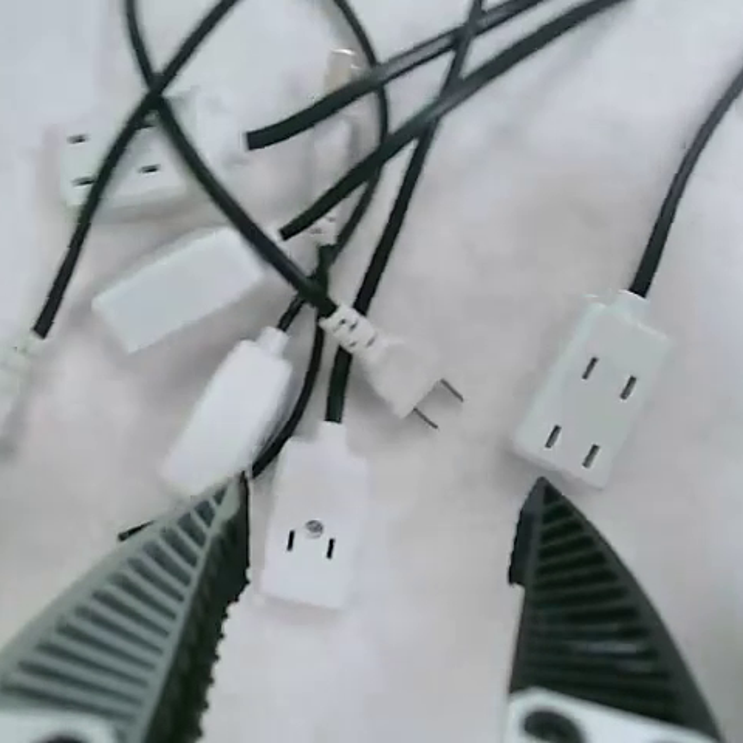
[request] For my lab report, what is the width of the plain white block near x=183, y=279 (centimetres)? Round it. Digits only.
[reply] 2
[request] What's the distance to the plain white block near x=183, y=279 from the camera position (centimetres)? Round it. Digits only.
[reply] 18
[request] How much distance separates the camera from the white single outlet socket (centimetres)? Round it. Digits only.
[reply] 20
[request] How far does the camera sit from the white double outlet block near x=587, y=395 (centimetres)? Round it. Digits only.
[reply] 20
